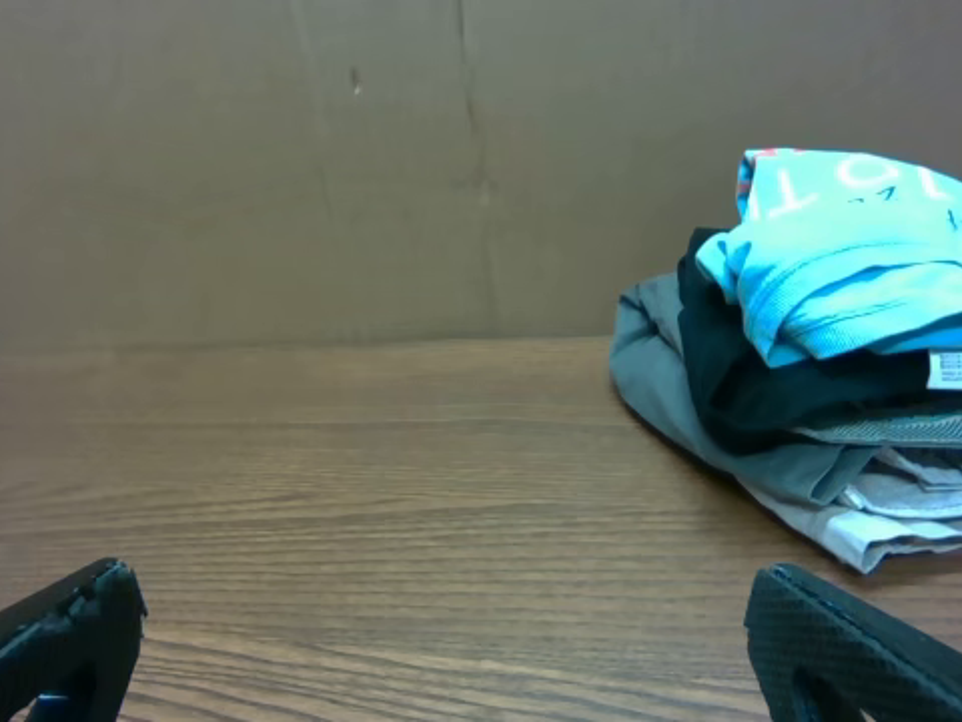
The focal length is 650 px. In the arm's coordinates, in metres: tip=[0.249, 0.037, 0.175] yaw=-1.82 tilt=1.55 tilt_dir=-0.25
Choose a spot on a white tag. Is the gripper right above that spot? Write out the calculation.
White tag: pixel (958, 368)
Spot straight below the gripper: below the picture
Offset right in the picture ≈ 0.230 m
Offset up in the picture ≈ 0.198 m
Picture right, in the arm's axes = (cos(yaw), sin(yaw)) = (cos(-1.82), sin(-1.82)) = (-0.247, -0.969)
Picture up, in the arm's axes = (-sin(yaw), cos(yaw)) = (0.969, -0.247)
Move = offset right × picture right + offset up × picture up = 0.230 × (-0.247, -0.969) + 0.198 × (0.969, -0.247) = (0.135, -0.272) m
Goal = tip + move = (0.249, 0.037) + (0.135, -0.272) = (0.384, -0.235) m
Length of the move = √(0.135² + (-0.272)²) = 0.304 m
Lined up (within 0.02 m)? 0.304 ≥ 0.02, so no
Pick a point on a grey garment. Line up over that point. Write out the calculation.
Grey garment: pixel (806, 472)
Spot straight below the gripper: below the picture
Offset right in the picture ≈ 0.168 m
Offset up in the picture ≈ 0.201 m
Picture right, in the arm's axes = (cos(yaw), sin(yaw)) = (cos(-1.82), sin(-1.82)) = (-0.247, -0.969)
Picture up, in the arm's axes = (-sin(yaw), cos(yaw)) = (0.969, -0.247)
Move = offset right × picture right + offset up × picture up = 0.168 × (-0.247, -0.969) + 0.201 × (0.969, -0.247) = (0.153, -0.212) m
Goal = tip + move = (0.249, 0.037) + (0.153, -0.212) = (0.402, -0.175) m
Length of the move = √(0.153² + (-0.212)²) = 0.261 m
Lined up before the move (within 0.02 m)? 0.261 ≥ 0.02, so no
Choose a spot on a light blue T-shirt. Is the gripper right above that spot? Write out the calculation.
Light blue T-shirt: pixel (878, 259)
Spot straight below the gripper: below the picture
Offset right in the picture ≈ 0.211 m
Offset up in the picture ≈ 0.241 m
Picture right, in the arm's axes = (cos(yaw), sin(yaw)) = (cos(-1.82), sin(-1.82)) = (-0.247, -0.969)
Picture up, in the arm's axes = (-sin(yaw), cos(yaw)) = (0.969, -0.247)
Move = offset right × picture right + offset up × picture up = 0.211 × (-0.247, -0.969) + 0.241 × (0.969, -0.247) = (0.181, -0.264) m
Goal = tip + move = (0.249, 0.037) + (0.181, -0.264) = (0.430, -0.227) m
Length of the move = √(0.181² + (-0.264)²) = 0.320 m
Lined up (within 0.02 m)? 0.320 ≥ 0.02, so no
